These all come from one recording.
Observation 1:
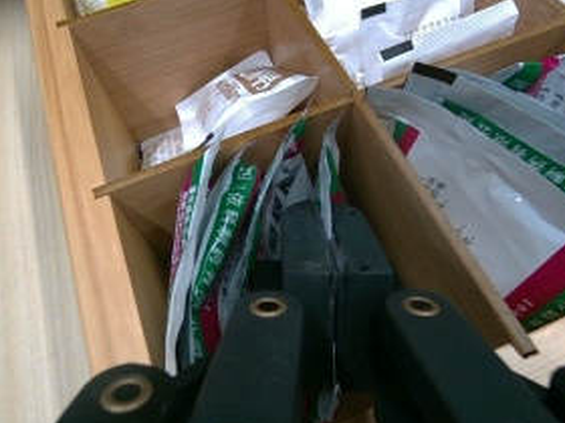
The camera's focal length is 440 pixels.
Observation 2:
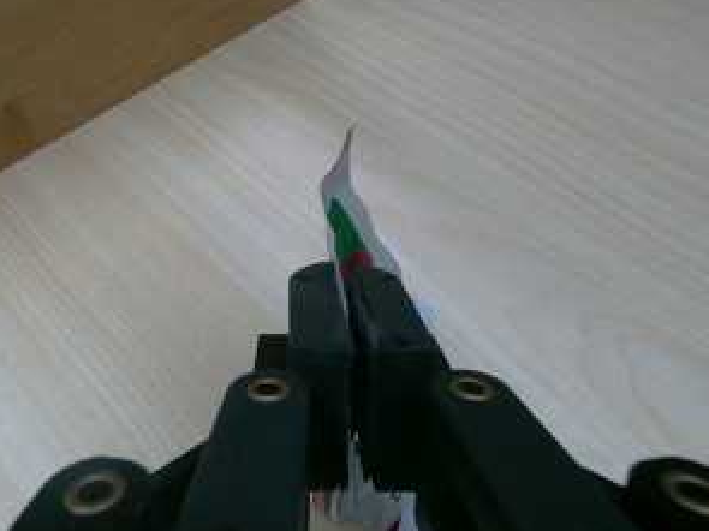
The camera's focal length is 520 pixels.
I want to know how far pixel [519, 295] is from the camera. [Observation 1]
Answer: It's roughly 10.8 cm from the lens.
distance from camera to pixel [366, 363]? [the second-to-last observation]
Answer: 8.1 cm or so.
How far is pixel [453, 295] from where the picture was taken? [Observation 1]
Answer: That's 9.9 cm.
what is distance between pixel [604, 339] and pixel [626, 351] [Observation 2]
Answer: The distance is about 0.7 cm.
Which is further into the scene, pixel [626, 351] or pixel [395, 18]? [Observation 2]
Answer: Pixel [395, 18] sits farther back.
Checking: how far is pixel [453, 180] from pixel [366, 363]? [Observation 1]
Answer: Somewhere around 5.8 cm.
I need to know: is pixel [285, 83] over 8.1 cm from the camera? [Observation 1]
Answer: Yes
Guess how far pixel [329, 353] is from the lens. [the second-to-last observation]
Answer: 8.2 cm.
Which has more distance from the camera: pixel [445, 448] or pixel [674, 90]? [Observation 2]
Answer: pixel [674, 90]
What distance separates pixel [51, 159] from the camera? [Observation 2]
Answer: I'd say 18.2 cm.
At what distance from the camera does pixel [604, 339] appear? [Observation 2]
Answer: The camera is 16.7 cm from pixel [604, 339].
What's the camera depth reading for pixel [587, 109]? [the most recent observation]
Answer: Close to 22.3 cm.
